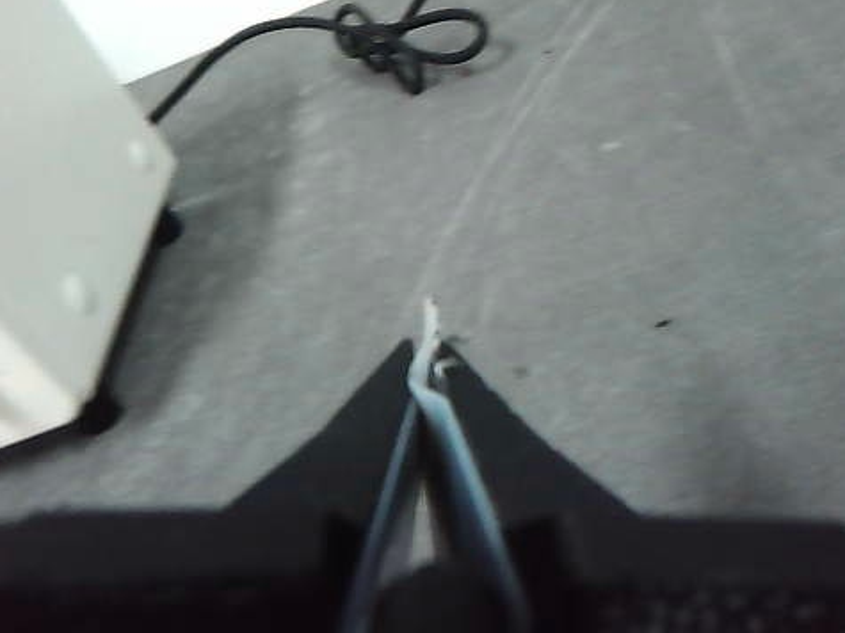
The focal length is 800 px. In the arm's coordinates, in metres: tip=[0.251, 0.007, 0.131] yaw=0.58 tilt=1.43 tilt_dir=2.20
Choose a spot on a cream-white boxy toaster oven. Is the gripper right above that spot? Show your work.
Cream-white boxy toaster oven: at (11, 175)
Spot straight below the gripper: below the image
Error right in the image ≈ -0.178 m
Error up in the image ≈ 0.186 m
Image right, in the arm's axes = (cos(yaw), sin(yaw)) = (cos(0.58), sin(0.58)) = (0.836, 0.548)
Image up, in the arm's axes = (-sin(yaw), cos(yaw)) = (-0.548, 0.836)
Move = error right · image right + error up · image up = -0.178 · (0.836, 0.548) + 0.186 · (-0.548, 0.836) = (-0.251, 0.058) m
Goal = tip + move = (0.251, 0.007) + (-0.251, 0.058) = (0.000, 0.065) m
Length of the move = √((-0.251)² + 0.058²) = 0.258 m
Lined up (within 0.02 m)? 0.258 ≥ 0.02, so no
